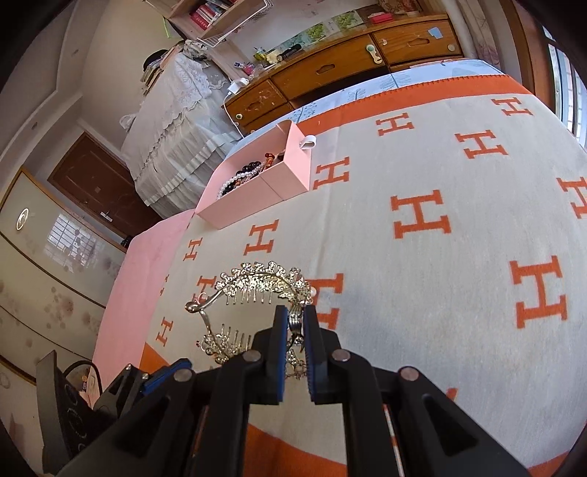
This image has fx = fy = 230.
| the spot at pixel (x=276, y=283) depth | 13.7 cm. |
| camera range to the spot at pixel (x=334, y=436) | 11.0 cm. |
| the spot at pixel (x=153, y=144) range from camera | 134.1 cm. |
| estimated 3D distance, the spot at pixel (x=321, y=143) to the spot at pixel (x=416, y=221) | 19.7 cm. |
